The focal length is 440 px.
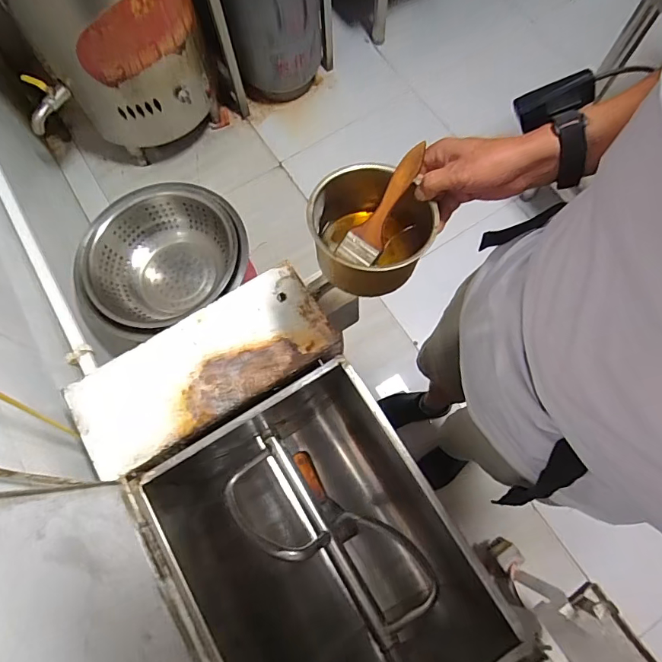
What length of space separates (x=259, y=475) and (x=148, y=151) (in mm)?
1286

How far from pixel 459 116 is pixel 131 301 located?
5.264 ft

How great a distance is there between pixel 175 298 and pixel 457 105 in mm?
1532

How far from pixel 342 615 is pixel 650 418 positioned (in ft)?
2.485

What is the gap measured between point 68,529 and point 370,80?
1.822 m

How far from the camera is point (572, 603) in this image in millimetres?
836

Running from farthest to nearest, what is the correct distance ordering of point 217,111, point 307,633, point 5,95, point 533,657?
1. point 217,111
2. point 5,95
3. point 307,633
4. point 533,657

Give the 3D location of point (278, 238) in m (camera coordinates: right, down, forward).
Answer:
(-0.187, -0.327, 1.570)

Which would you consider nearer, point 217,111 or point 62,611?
point 62,611

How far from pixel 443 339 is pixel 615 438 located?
1.406 feet

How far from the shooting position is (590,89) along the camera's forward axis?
16.45 inches

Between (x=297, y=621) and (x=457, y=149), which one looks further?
(x=297, y=621)

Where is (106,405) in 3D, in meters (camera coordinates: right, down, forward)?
(-0.304, 0.101, 0.600)

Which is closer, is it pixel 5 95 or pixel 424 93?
pixel 5 95

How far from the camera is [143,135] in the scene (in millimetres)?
1502

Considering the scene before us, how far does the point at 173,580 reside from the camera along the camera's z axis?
21.27 inches

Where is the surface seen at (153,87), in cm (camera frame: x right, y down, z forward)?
(-53.7, -73.4, 133.9)

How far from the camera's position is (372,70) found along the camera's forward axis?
1760mm

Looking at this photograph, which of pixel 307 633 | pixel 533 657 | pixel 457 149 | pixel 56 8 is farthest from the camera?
pixel 56 8

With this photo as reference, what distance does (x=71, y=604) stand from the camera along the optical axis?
374 mm

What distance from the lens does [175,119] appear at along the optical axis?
1.491 meters

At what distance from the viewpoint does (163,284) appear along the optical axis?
40.33 inches

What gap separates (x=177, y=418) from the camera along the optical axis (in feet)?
1.936
